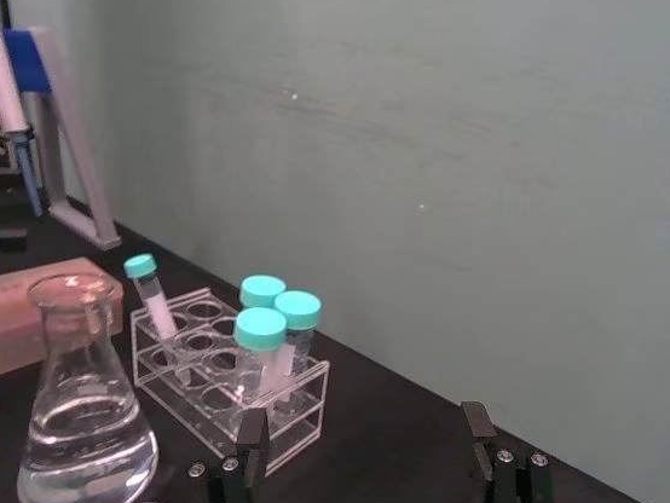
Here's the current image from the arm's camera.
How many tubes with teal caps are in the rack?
There are four tubes with teal caps in the rack.

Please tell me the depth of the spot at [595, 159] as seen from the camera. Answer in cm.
63.9

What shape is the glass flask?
It is cone-shaped, with a wide base and a narrow neck.

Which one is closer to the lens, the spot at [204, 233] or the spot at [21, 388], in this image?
spot at [21, 388]

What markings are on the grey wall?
small white specks and faint smudges

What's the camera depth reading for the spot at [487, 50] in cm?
68.9

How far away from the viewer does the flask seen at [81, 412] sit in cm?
28.8

